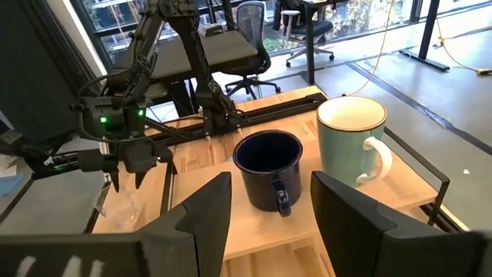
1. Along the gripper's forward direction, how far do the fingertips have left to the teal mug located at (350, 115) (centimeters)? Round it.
That'd be 24 centimeters.
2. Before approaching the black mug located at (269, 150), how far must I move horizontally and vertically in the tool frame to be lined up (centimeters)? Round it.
Move the gripper 2 centimeters right and 11 centimeters down.
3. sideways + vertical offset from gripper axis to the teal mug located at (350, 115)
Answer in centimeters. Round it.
The alignment correction needed for the teal mug located at (350, 115) in the end effector's frame is 13 centimeters right and 4 centimeters down.
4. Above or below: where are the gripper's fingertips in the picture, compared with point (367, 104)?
In the picture, the gripper's fingertips are below point (367, 104).
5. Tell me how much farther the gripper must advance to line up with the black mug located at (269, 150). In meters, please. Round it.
Close to 0.28 meters.
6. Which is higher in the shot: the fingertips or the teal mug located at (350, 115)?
The teal mug located at (350, 115) is higher in the shot.
